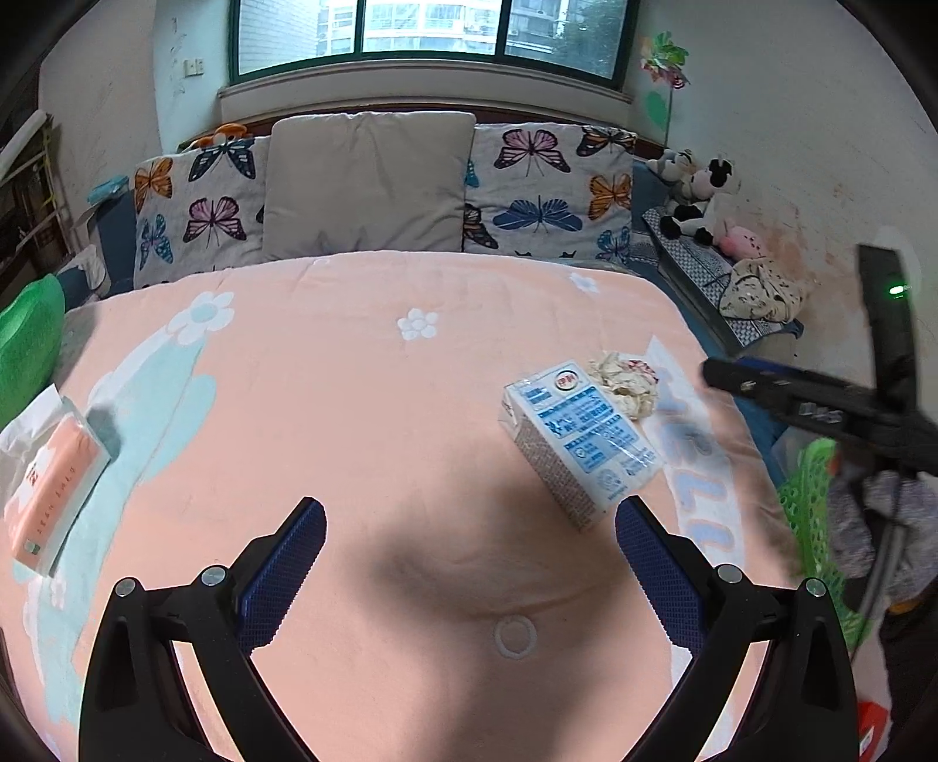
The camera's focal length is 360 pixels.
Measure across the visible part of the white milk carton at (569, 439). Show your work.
Real size ≈ 6.9 cm
Edges: (534, 468), (613, 406)
Size in the image = √((613 - 534)² + (468 - 406)²) = 100 px
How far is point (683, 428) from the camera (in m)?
0.290
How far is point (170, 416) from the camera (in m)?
0.242
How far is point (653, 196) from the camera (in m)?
1.039
